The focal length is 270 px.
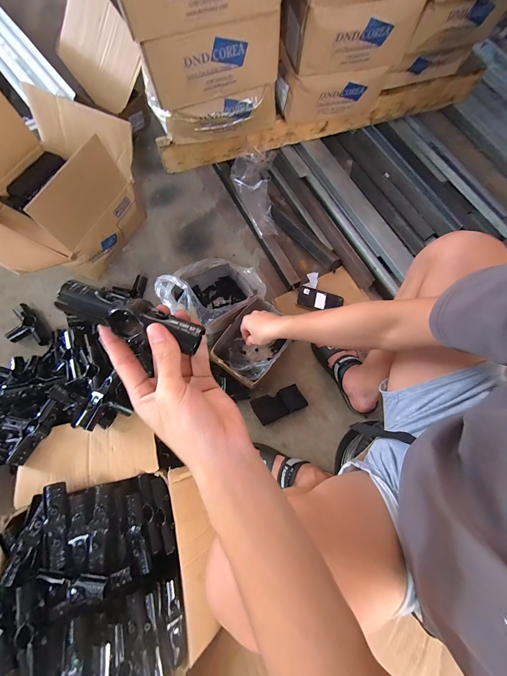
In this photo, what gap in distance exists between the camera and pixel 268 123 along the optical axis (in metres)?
0.867

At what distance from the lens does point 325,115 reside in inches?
34.39

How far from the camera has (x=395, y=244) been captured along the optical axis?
856 mm

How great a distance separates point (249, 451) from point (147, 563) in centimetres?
43.4

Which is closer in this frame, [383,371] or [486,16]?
[383,371]

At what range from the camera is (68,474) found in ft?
1.698

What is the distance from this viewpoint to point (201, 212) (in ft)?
3.087

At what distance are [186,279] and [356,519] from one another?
0.639 meters

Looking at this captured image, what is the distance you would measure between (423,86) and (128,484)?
4.865 ft

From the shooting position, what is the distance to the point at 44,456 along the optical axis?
0.534m

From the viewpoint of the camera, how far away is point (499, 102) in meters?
1.192

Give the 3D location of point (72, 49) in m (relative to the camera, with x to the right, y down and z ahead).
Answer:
(-0.620, -0.990, 0.924)

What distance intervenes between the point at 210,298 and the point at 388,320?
538 millimetres

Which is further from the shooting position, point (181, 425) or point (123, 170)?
point (123, 170)

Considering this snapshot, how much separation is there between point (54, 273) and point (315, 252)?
31.77 inches

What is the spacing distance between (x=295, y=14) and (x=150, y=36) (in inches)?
15.70

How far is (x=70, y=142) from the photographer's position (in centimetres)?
76.1

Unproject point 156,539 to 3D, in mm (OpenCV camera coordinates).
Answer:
(-178, 370, 495)

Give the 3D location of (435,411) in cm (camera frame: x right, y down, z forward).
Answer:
(31.4, 12.7, 46.7)

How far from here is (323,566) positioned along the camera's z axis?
0.780 feet

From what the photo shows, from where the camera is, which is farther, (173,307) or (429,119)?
(429,119)

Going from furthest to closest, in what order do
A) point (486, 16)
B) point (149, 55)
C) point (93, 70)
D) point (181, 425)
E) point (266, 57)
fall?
point (93, 70) > point (486, 16) > point (266, 57) > point (149, 55) > point (181, 425)

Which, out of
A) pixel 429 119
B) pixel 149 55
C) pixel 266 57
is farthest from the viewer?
pixel 429 119
